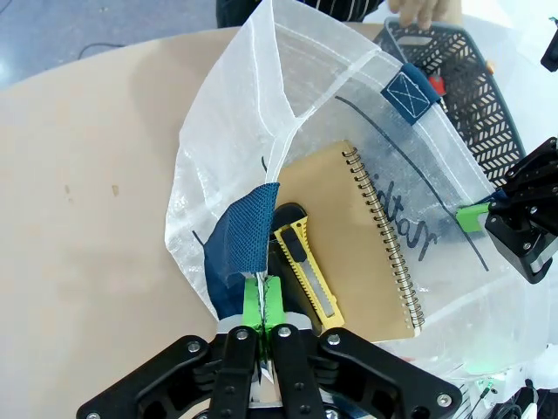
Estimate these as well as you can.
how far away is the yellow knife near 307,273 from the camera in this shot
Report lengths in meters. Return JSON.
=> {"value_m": 0.233}
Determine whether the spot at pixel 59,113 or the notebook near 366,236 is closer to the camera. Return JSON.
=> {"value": "notebook near 366,236"}
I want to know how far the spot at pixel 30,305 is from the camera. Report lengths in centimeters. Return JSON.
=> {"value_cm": 26.4}
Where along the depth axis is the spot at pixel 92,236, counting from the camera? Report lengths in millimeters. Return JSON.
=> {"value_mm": 302}
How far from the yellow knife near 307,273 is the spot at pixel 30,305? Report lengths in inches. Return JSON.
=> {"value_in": 12.1}
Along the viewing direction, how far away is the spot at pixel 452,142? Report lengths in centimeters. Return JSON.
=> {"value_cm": 16.1}
